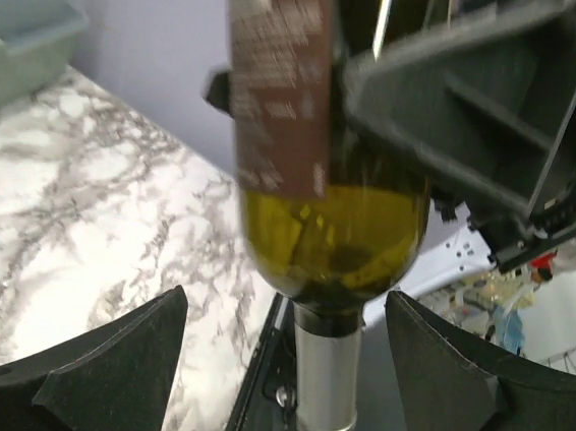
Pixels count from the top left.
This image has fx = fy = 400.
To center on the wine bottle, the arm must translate right.
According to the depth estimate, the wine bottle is 4.9 inches from the camera.
